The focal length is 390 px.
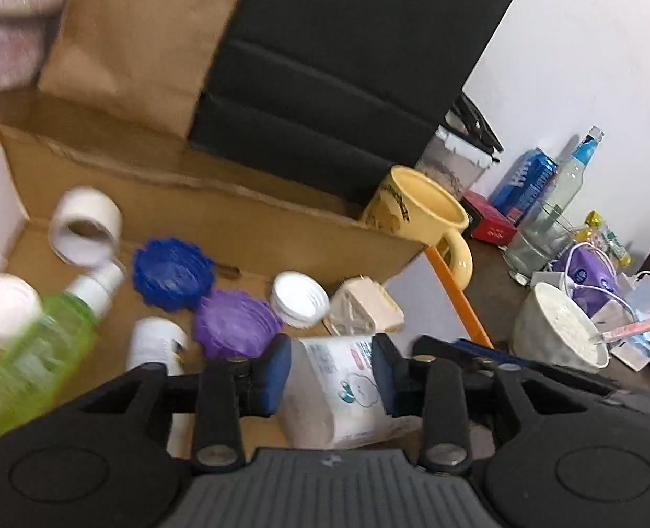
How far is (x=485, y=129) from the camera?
1.576 ft

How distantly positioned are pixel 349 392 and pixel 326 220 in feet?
0.402

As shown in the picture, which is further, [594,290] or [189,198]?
[594,290]

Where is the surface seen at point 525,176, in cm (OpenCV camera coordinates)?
(33.8, -14.4, 58.3)

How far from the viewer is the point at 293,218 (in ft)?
0.859

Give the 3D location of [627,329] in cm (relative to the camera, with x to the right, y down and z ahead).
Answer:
(34.1, 7.9, 33.9)

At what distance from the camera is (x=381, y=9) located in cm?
32.6

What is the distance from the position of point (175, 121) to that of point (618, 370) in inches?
28.82

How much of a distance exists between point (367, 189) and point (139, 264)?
0.997ft

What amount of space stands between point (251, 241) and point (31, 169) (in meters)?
0.161

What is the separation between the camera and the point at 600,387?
153 mm

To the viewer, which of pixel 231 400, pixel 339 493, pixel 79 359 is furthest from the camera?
pixel 79 359

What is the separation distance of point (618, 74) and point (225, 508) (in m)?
0.801

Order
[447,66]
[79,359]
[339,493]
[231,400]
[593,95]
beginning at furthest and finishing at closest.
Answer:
[593,95] → [447,66] → [79,359] → [231,400] → [339,493]

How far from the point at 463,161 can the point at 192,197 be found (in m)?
0.357

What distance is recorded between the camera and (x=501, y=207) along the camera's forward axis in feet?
2.045

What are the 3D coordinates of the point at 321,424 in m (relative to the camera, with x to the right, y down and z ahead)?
(-0.002, 0.081, 0.185)

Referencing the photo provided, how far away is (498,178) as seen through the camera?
62.8 cm

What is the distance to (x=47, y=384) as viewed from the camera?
0.137 m

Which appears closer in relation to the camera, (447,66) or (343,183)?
(447,66)

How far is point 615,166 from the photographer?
0.632 metres

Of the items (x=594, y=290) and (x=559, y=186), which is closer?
(x=594, y=290)

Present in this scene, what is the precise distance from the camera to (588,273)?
18.99 inches
